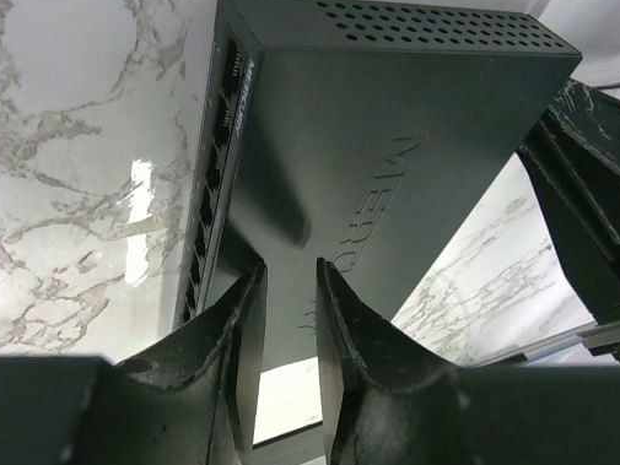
Operator: Would pixel (x=265, y=14) be farther from the viewpoint than pixel (x=182, y=296)?
Robot: no
Operator: How far into the scene is pixel (x=333, y=150), counting from the camera, in m? No need to be exact.
Robot: 0.12 metres, roughly.
Operator: From this vantage point, how far off is pixel (x=128, y=157), in m? No need to be exact.
Robot: It's 0.13 metres away.
Operator: Report the depth value at pixel (x=564, y=147). Answer in m. No need to be exact.
Robot: It's roughly 0.16 metres from the lens.
Operator: Pixel (x=222, y=458) or pixel (x=268, y=377), farther from camera?
Robot: Farther: pixel (x=268, y=377)
Operator: How far off is pixel (x=265, y=14) from pixel (x=182, y=296), in m? No need to be exact.
Robot: About 0.12 metres apart.
Operator: How far is pixel (x=564, y=147) located from pixel (x=333, y=150), in m? No need to be exact.
Robot: My estimate is 0.08 metres.
